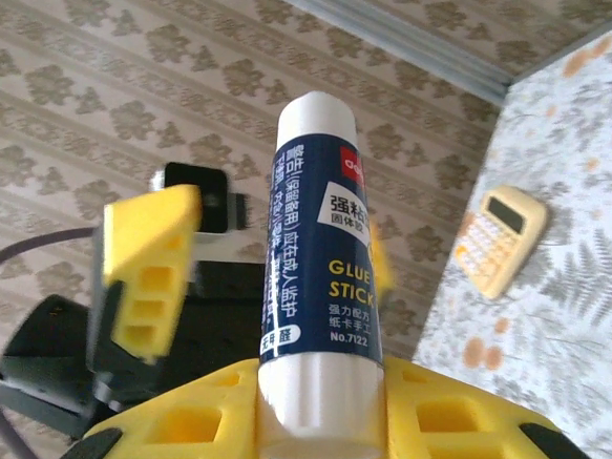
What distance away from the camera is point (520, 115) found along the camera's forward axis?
24.53 inches

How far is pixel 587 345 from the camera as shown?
1.181 ft

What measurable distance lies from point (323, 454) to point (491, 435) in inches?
1.16

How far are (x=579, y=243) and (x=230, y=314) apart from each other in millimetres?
381

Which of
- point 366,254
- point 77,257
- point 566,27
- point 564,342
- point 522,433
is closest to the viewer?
point 522,433

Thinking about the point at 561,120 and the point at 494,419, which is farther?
the point at 561,120

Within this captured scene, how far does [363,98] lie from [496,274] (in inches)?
15.55

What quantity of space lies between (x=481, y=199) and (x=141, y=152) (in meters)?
0.55

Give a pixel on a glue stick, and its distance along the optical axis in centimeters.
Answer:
[321, 288], 8.1 centimeters

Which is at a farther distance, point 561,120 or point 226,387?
point 561,120

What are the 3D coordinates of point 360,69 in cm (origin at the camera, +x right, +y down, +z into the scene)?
(9.8, -28.6, 72.9)

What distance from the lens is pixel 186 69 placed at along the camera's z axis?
68.5 centimetres

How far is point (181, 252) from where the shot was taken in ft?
0.45

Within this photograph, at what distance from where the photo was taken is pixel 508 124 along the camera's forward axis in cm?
64.4

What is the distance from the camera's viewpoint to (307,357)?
0.07m

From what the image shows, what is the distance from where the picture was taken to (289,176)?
0.10 metres

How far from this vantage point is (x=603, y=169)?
1.379 feet

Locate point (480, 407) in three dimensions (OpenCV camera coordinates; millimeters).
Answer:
(30, 30, 69)
